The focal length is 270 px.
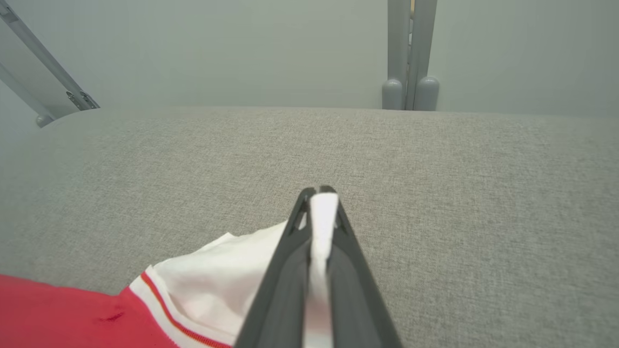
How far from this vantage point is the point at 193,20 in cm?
54.8

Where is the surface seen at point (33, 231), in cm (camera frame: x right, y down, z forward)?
(-26.5, 5.5, 24.1)

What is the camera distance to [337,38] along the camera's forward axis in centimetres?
49.2

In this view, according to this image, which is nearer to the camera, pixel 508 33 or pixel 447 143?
pixel 447 143

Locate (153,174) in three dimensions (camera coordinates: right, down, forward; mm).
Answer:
(-155, 0, 261)

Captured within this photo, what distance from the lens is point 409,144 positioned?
0.764 ft

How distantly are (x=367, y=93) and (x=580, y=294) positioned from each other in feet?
1.607

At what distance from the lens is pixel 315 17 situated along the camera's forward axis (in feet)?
1.557

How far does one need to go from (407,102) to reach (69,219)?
57.3 cm

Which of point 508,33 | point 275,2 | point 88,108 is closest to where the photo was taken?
point 508,33

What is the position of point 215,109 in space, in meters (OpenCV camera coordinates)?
(-0.125, -0.086, 0.353)

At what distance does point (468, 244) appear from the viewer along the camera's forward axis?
0.161 metres

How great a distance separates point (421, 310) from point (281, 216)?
107 millimetres

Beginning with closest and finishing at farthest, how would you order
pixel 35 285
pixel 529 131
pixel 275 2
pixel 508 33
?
pixel 35 285, pixel 529 131, pixel 508 33, pixel 275 2

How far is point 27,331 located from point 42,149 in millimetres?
306

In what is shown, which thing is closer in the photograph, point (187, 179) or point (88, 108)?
point (187, 179)

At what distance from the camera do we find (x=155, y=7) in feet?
1.804

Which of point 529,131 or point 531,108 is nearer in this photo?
point 529,131

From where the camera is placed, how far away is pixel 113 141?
329 millimetres

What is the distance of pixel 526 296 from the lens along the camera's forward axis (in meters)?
0.138

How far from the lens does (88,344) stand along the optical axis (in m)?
0.149

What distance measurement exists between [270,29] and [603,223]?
0.542 metres

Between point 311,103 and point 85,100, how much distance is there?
815mm
